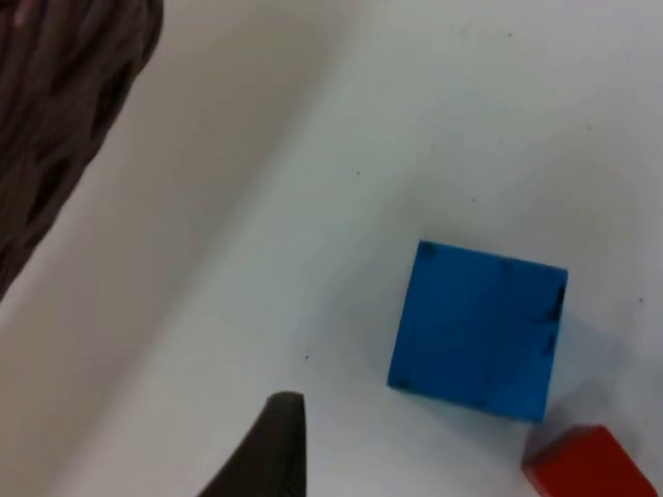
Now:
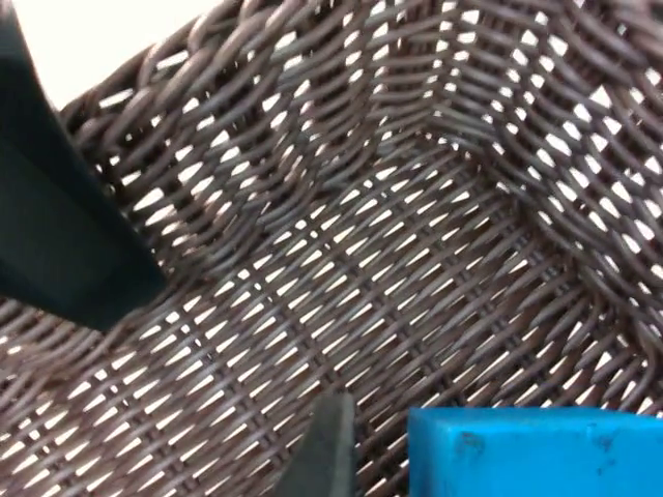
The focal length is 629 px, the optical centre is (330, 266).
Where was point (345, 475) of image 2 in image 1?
on the gripper
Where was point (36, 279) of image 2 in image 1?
out of view
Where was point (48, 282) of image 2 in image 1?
out of view
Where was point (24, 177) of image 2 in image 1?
out of view
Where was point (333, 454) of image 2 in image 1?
on the gripper
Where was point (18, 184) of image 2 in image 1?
out of view
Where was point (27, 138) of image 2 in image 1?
out of view
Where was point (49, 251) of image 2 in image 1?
out of view
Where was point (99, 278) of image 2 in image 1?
out of view
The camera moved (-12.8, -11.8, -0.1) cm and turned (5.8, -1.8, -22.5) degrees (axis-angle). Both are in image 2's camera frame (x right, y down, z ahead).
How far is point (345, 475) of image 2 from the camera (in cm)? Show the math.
In image 1: it moves with the camera, so can't triangulate
Depth: about 8.5 cm
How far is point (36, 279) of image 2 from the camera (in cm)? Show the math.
In image 1: out of view, so can't triangulate
Depth: about 13.6 cm
